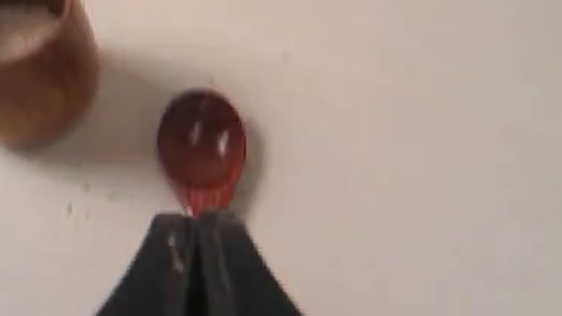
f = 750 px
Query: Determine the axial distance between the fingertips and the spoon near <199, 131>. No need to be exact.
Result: approx. 0.21m
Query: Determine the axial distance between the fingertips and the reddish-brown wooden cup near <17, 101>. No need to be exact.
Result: approx. 0.18m
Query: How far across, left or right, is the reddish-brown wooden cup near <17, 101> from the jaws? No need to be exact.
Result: left: 0.07m
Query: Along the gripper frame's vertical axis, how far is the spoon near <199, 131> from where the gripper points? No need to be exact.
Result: down: 0.08m
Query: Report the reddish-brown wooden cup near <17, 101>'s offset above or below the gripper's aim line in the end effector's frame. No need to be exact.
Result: down: 0.05m
